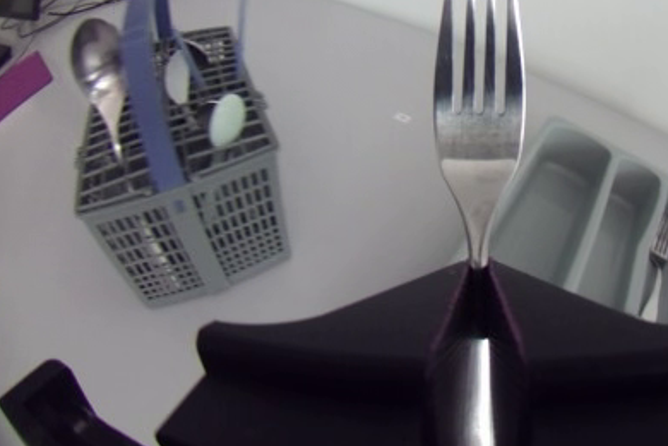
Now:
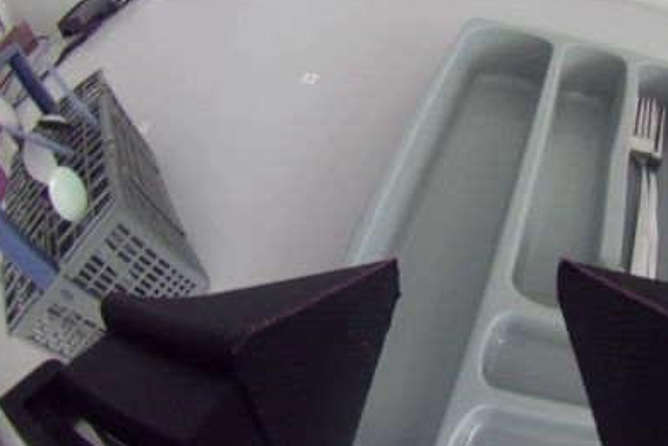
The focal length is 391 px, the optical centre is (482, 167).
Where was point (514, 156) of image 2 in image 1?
[564, 232]
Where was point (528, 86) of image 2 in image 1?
[580, 180]
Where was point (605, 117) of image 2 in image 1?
[634, 220]
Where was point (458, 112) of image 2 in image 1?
[525, 186]
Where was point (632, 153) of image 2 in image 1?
[650, 252]
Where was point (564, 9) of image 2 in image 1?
[612, 126]
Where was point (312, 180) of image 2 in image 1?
[398, 204]
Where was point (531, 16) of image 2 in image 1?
[586, 125]
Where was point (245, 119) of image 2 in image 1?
[337, 132]
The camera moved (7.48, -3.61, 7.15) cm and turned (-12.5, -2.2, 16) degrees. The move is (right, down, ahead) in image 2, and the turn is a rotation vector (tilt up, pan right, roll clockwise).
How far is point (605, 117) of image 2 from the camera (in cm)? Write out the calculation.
Match in image 1: (634, 220)
Lens distortion: too large to triangulate
Depth by eye ≈ 33.5 cm
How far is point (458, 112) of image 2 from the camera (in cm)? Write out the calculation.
Match in image 1: (525, 186)
Lens distortion: small
Corrected for the turn = (525, 186) rotated by (12.5, 2.2, -16) degrees = (533, 86)
Parallax in x = 533 - 458 = 75 px
Pixels from centre = 533 - 482 = 51 px
Depth = (focal length × move right - pixels from centre × move ahead) / parallax = (391 × 7.48 - 51 × 7.15) / 75 = (2924.68 - 364.65) / 75 = 2560.03 / 75 = 34.1 cm
